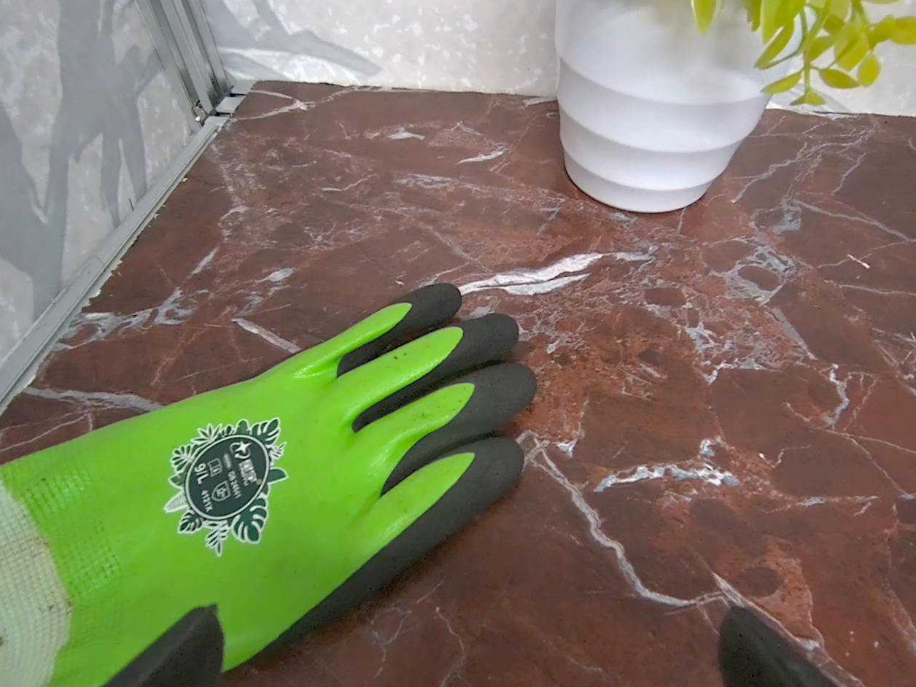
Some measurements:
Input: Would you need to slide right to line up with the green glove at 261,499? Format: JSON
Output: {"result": false}
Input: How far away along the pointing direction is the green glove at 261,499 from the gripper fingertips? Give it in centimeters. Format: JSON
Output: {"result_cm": 6.5}
